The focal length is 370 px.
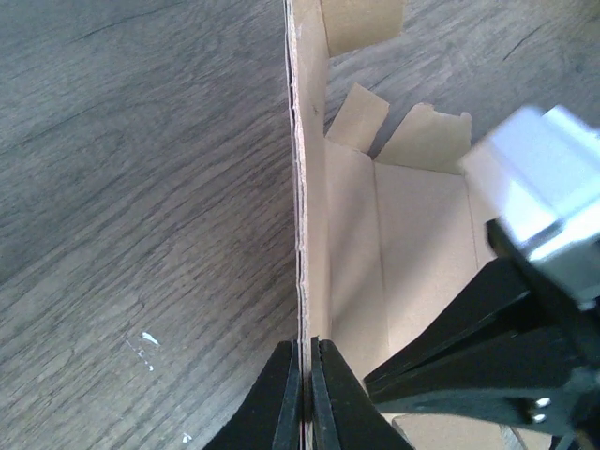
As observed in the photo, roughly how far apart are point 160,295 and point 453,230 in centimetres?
21.5

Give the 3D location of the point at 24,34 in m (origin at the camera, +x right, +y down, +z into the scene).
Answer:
(-0.178, -0.124, 0.232)

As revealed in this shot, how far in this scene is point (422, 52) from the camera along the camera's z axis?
12.26 inches

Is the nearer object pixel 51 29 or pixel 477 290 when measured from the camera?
pixel 477 290

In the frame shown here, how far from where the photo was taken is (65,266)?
0.218 meters

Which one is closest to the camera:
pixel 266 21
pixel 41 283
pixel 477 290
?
pixel 477 290

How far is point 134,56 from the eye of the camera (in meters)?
0.248

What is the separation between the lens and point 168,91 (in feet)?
0.821

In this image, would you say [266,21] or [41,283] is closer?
[41,283]

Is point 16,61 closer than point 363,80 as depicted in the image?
Yes

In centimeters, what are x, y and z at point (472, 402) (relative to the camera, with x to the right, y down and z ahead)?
(6.9, 7.1, 14.9)

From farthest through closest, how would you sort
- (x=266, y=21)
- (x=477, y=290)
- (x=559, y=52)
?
(x=559, y=52) → (x=266, y=21) → (x=477, y=290)

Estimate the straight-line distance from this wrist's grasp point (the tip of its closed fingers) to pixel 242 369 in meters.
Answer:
0.155

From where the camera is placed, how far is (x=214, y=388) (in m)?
0.228

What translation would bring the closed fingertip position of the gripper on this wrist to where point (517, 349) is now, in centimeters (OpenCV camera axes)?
(7.2, 0.7, 2.9)

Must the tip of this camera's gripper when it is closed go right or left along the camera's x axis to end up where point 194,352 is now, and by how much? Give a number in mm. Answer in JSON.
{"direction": "left", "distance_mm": 69}

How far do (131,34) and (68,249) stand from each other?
0.151 m

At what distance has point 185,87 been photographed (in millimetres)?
254

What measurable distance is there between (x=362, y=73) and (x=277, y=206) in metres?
0.132

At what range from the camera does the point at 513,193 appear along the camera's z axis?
9.1cm

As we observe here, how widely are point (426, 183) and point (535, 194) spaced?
20.4 cm

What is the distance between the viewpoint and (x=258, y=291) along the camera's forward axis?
0.803 feet

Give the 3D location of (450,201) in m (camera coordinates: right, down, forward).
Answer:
(0.115, -0.021, 0.288)

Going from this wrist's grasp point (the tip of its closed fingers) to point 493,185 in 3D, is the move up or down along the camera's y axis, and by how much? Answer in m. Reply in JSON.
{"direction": "up", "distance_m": 0.046}

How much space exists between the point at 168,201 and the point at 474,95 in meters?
0.270

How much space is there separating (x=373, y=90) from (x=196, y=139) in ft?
0.475

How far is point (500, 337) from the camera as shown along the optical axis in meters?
0.137
